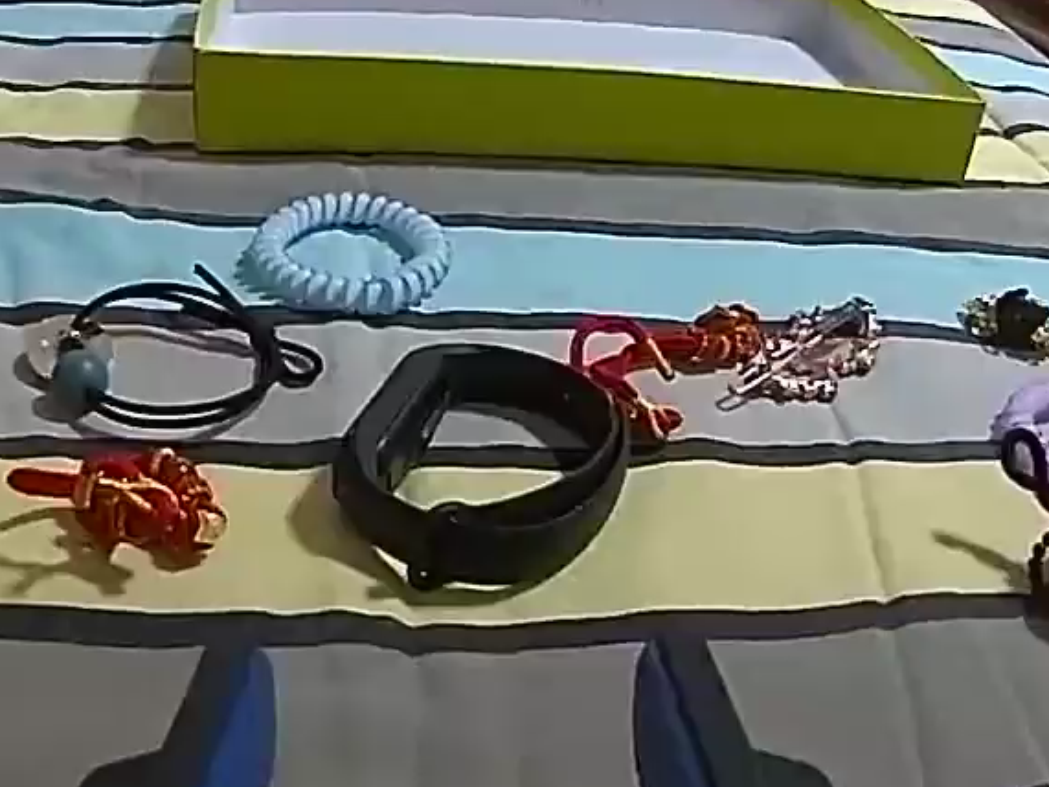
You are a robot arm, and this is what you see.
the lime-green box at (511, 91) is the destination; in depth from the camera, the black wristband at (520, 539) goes farther
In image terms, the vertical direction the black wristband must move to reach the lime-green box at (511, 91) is up.
